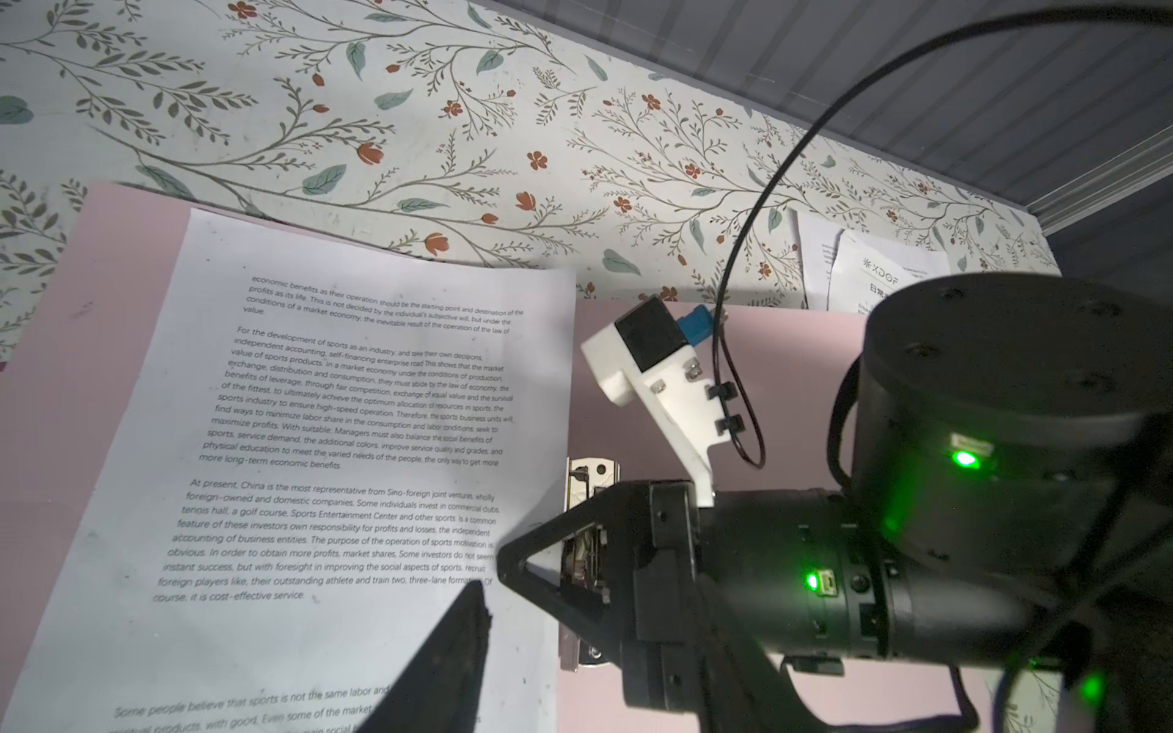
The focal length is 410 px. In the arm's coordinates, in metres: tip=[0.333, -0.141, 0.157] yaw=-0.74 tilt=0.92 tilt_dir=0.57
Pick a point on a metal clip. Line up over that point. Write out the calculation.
Metal clip: pixel (593, 472)
Where the gripper would land: (506, 581)
Offset right in the image ≈ 0.051 m
Offset up in the image ≈ 0.053 m
Image right, in the arm's axes = (cos(yaw), sin(yaw)) = (cos(-0.74), sin(-0.74)) = (0.738, -0.674)
Image up, in the arm's axes = (-sin(yaw), cos(yaw)) = (0.674, 0.738)
Move = offset right · image right + offset up · image up = 0.051 · (0.738, -0.674) + 0.053 · (0.674, 0.738) = (0.073, 0.005) m
Goal = tip + move = (0.333, -0.141) + (0.073, 0.005) = (0.406, -0.136) m
Length of the move = √(0.073² + 0.005²) = 0.073 m
Lined up to begin with (within 0.02 m)? 0.073 ≥ 0.02, so no
